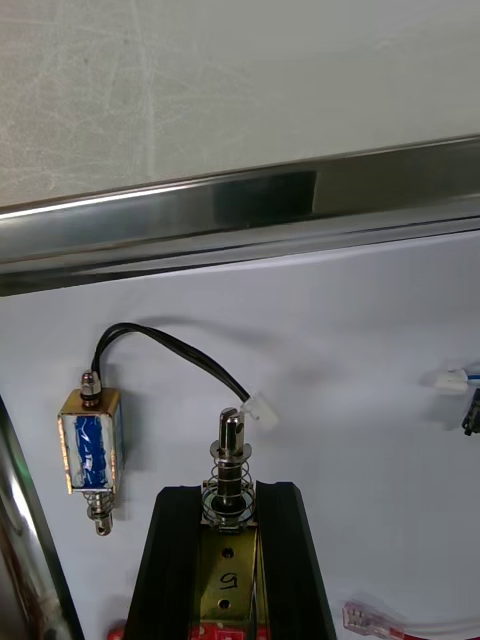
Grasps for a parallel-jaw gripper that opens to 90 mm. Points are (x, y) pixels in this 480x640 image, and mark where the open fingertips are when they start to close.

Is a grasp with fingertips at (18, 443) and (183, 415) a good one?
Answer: Yes

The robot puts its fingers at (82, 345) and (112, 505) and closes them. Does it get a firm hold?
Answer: No

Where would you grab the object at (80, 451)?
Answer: [[46, 451], [158, 457]]

